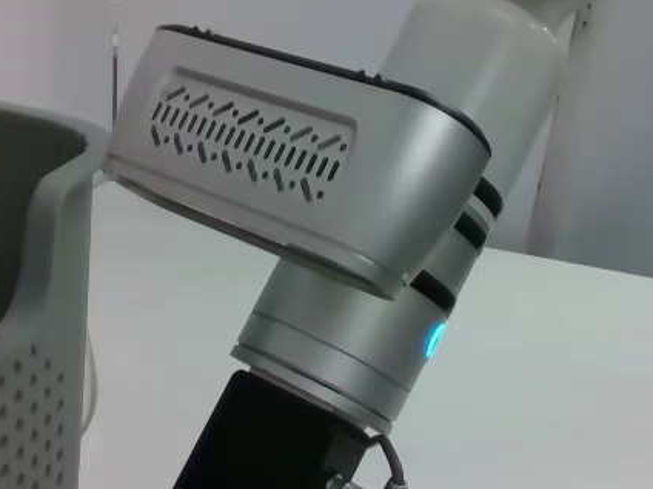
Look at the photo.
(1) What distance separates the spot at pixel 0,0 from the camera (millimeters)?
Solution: 677
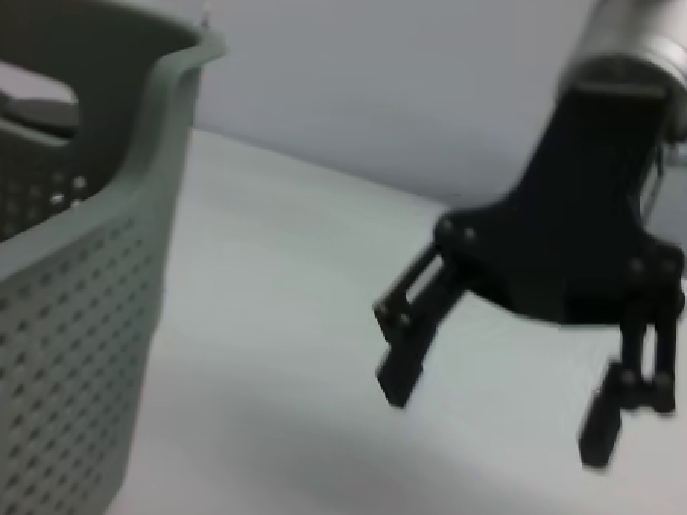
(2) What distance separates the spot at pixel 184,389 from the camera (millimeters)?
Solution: 473
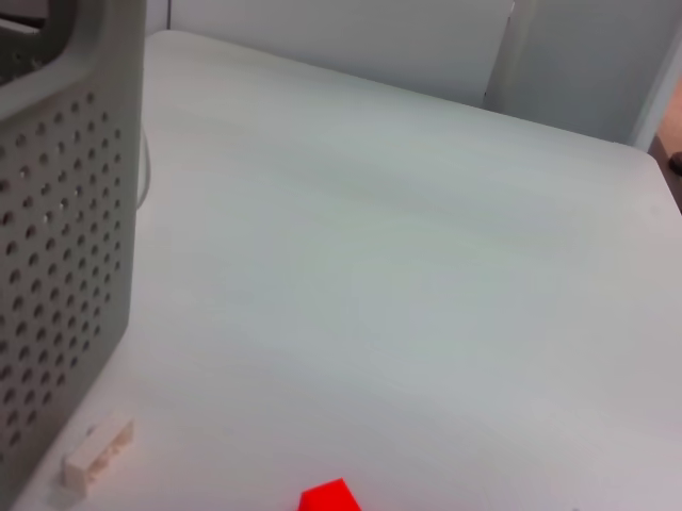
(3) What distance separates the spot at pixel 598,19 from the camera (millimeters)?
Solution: 770
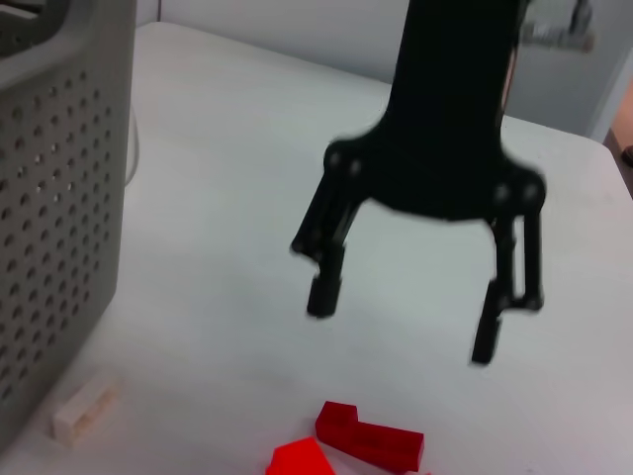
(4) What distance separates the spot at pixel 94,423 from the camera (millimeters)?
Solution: 266
